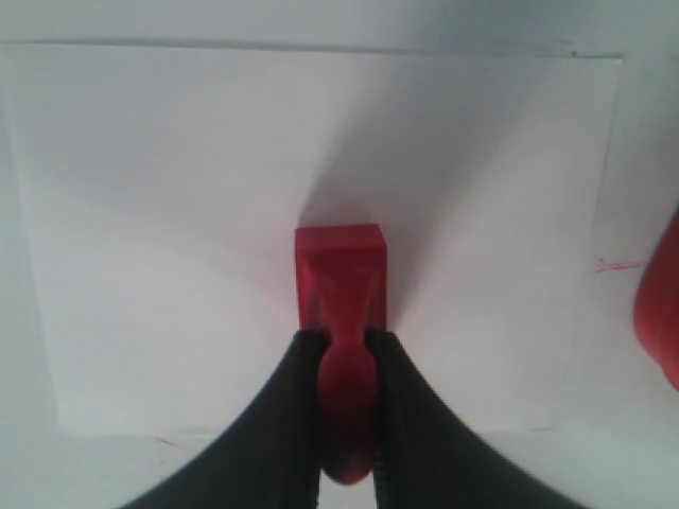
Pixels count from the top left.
[INFO] the surface at column 104, row 147 distance from viewpoint (centimeters): 12.5
[INFO] distance the surface at column 312, row 344 to the surface at column 615, row 406 (centimeters): 10.2
[INFO] depth diff the surface at column 578, row 370 - the surface at column 312, row 344 (centimeters): 4.3
